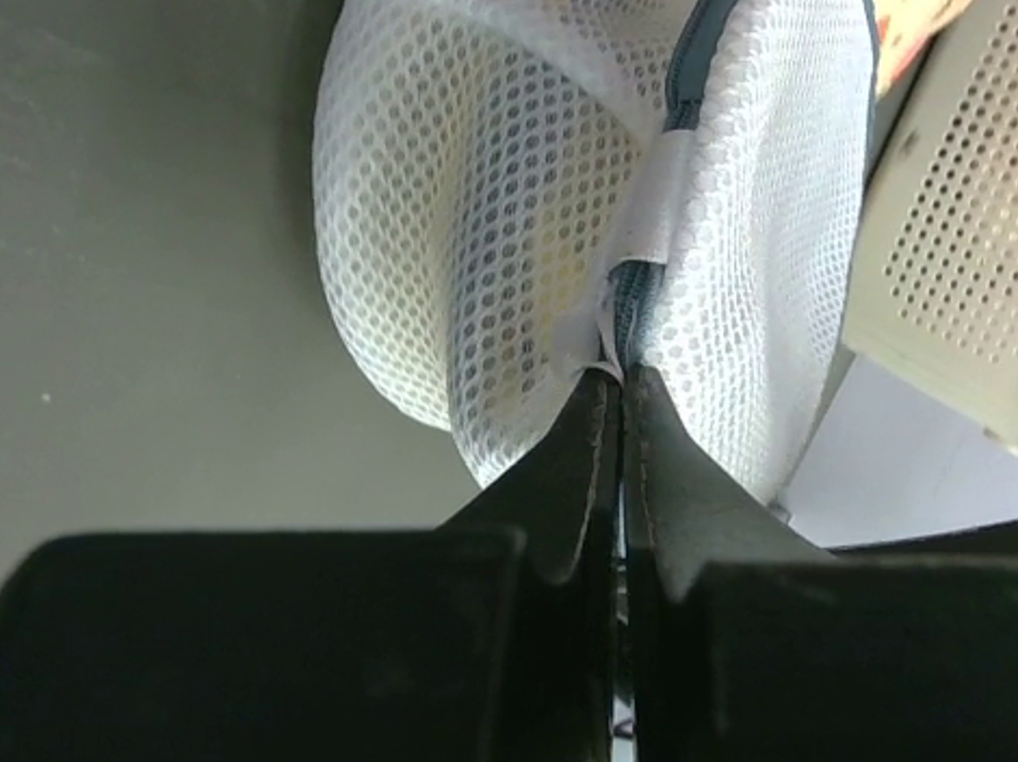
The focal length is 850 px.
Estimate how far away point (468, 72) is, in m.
0.174
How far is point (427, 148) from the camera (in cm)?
17.9
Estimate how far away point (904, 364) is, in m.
0.561
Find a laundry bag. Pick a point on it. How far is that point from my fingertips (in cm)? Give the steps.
Where the fingertips would meet: pixel (620, 385), depth ≈ 14.9 cm
Laundry bag: pixel (596, 89), depth ≈ 16.4 cm
Forward = object depth − fingertip depth = 16.4 − 14.9 = 1.5 cm
Right of the fingertips ≈ -0.5 cm
Down from the fingertips ≈ -5.5 cm
Distance = √(forward² + right² + down²) = √(1.5² + (-0.5)² + (-5.5)²) = 5.7 cm
